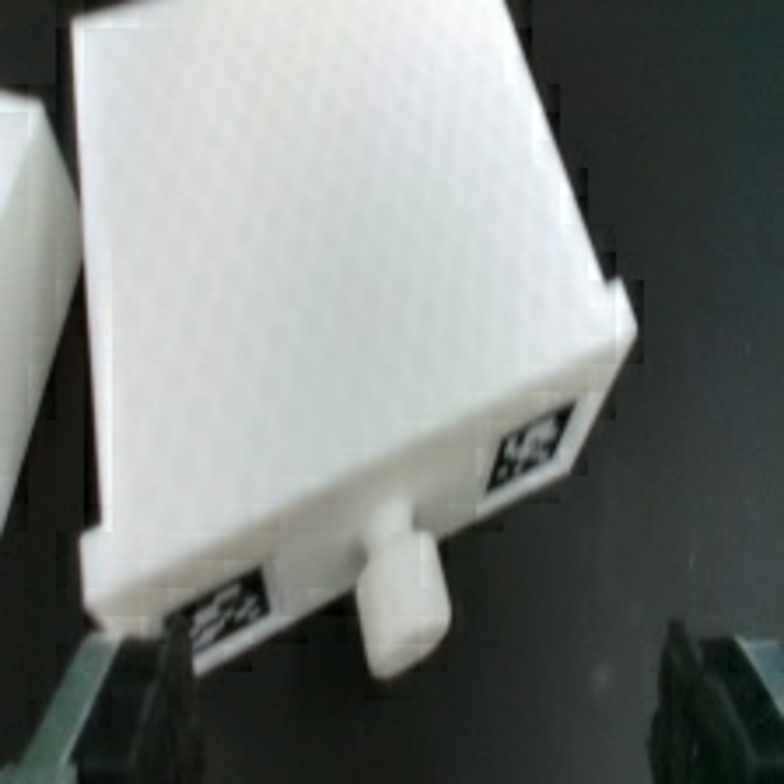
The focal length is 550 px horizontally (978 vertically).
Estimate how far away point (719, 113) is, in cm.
19.7
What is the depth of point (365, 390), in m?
0.112
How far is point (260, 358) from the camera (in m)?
0.112
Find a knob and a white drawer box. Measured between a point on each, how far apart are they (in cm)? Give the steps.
Knob: at (397, 596), depth ~ 11.8 cm
White drawer box: at (334, 299), depth ~ 11.8 cm
Offset across the image ~ 3.8 cm
Depth offset = 11.8 - 11.8 = 0.0 cm
Total distance = sqrt(offset across the image**2 + depth offset**2) = sqrt(3.8**2 + 0.0**2) = 3.8 cm
